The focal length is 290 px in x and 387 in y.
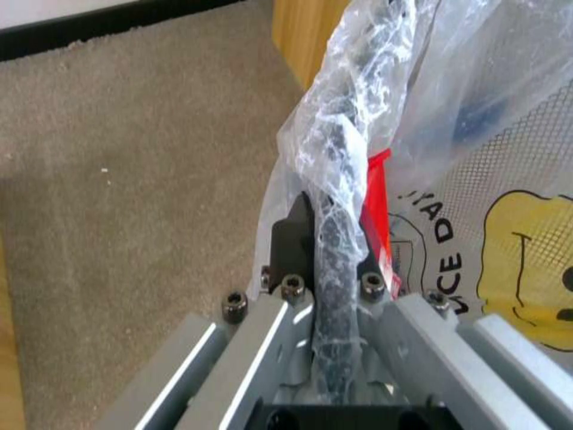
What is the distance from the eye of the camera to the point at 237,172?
2.092 ft

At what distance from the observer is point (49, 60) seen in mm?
689

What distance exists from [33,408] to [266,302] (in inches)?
20.09

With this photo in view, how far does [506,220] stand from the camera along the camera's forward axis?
0.714ft

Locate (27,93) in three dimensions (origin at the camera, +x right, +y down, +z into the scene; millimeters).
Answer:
(-572, -205, 641)

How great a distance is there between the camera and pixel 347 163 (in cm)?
11.1

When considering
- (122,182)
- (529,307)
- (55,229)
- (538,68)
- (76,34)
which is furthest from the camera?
(76,34)

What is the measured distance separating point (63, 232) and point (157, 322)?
22.4cm

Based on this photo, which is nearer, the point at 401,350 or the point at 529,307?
the point at 401,350

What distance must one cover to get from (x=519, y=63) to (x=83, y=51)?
2.881ft

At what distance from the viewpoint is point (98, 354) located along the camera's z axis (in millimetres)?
451

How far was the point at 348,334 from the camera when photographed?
99 mm

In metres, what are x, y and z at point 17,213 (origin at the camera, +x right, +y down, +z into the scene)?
(-0.489, -0.004, 0.527)

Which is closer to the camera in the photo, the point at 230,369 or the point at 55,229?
the point at 230,369

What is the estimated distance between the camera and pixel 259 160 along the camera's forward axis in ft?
2.171

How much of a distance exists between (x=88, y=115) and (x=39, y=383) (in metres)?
0.422

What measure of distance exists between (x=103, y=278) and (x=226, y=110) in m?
0.386

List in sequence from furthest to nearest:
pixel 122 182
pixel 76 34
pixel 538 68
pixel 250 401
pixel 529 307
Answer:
pixel 76 34
pixel 122 182
pixel 529 307
pixel 538 68
pixel 250 401

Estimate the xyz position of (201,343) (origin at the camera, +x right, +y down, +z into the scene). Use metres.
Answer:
(-0.023, 0.027, 0.081)

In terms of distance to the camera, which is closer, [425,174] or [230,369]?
[230,369]

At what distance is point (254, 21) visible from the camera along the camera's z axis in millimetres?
894

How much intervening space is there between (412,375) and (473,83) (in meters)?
0.170

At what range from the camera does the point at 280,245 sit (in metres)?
0.115
